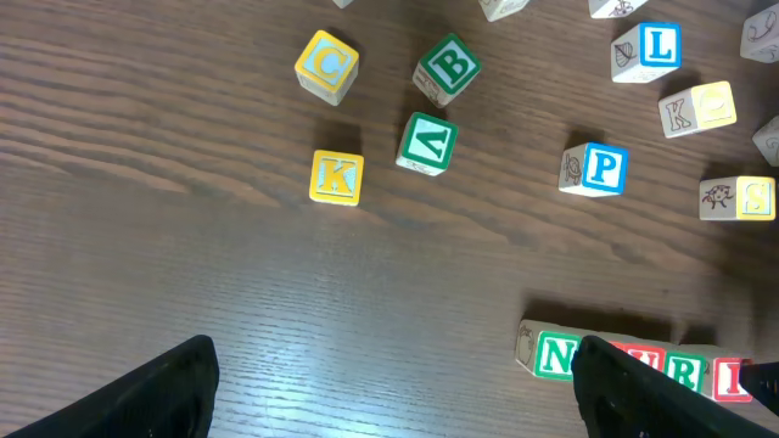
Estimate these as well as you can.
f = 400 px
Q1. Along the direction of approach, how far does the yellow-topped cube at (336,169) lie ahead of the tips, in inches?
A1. 6.2 in from the fingertips.

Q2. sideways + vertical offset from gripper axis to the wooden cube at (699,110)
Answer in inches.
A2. Shift 8.3 in right and 0.8 in up.

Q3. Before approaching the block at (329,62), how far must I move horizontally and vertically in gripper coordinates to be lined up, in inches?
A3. The gripper should go 1.5 in left and 2.0 in up.

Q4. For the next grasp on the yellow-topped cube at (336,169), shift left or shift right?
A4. It's left for the yellow-topped cube at (336,169).

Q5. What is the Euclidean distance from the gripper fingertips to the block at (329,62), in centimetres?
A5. My estimate: 19.8 cm.

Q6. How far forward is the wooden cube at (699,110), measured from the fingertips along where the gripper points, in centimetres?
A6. Approx. 20.3 cm.

